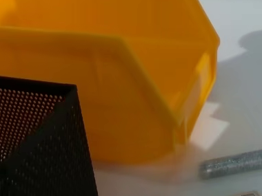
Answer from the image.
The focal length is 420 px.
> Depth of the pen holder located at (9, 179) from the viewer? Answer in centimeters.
Around 19.3 centimeters
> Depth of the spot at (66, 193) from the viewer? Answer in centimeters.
Around 24.3 centimeters
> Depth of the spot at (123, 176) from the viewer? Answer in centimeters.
Around 33.5 centimeters
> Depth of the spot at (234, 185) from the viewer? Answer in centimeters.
Around 31.3 centimeters
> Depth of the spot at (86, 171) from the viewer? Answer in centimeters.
Around 26.4 centimeters
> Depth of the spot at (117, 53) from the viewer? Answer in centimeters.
Around 27.5 centimeters
